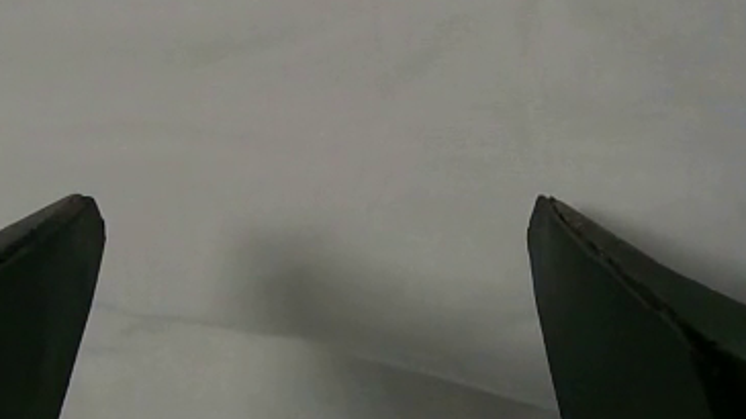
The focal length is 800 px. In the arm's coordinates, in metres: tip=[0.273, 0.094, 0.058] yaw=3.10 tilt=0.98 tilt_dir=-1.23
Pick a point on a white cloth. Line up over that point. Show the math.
White cloth: pixel (309, 417)
Spot straight below the gripper: (415, 198)
Error right in the picture: about -0.030 m
Error up in the picture: about -0.058 m
Picture right, in the arm's axes = (cos(yaw), sin(yaw)) = (cos(3.10), sin(3.10)) = (-0.999, 0.042)
Picture up, in the arm's axes = (-sin(yaw), cos(yaw)) = (-0.042, -0.999)
Move = error right * picture right + error up * picture up = -0.030 * (-0.999, 0.042) + (-0.058) * (-0.042, -0.999) = (0.032, 0.057) m
New position = tip + move = (0.273, 0.094) + (0.032, 0.057) = (0.305, 0.151) m
Distance to move = sqrt(0.032^2 + 0.057^2) = 0.065 m
Lined up before the move (within 0.02 m)? 0.065 >= 0.02, so no
